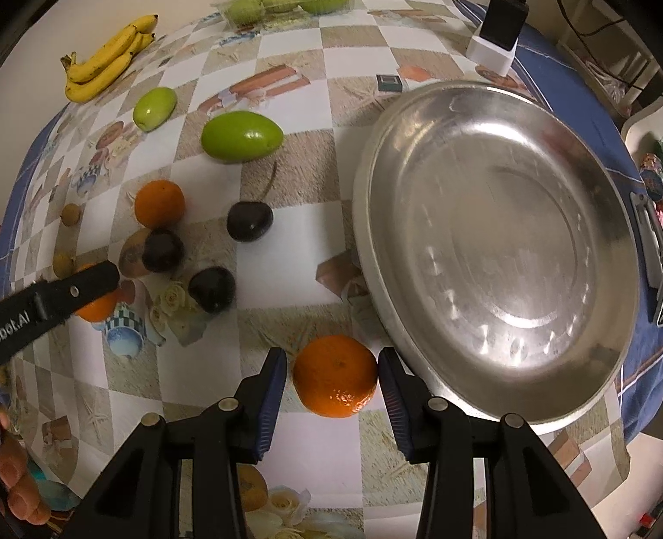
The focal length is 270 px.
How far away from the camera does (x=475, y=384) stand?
0.118 meters

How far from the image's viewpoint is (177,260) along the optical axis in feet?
0.494

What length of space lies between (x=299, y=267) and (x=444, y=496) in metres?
0.132

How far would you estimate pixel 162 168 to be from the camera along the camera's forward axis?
18.1 cm

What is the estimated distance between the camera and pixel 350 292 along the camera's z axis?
147 millimetres

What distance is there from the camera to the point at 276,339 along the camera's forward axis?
0.473 ft

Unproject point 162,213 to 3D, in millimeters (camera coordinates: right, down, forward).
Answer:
(-109, -38, 144)

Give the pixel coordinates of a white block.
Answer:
[491, 55]

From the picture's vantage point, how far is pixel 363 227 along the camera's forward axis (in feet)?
0.395

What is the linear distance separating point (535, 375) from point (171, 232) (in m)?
0.257

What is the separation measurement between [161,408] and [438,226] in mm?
220

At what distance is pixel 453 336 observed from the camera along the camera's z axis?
13.6 cm

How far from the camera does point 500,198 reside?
0.499 ft

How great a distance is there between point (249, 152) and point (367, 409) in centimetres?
16.9

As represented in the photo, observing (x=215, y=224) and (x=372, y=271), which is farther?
(x=215, y=224)

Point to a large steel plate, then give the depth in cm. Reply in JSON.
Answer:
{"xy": [496, 248], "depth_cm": 14.6}

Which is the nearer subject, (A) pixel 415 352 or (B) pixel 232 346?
(A) pixel 415 352

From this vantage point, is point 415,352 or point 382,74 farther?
point 382,74

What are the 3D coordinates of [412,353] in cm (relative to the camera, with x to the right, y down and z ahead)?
(3.5, 3.6, 10.6)
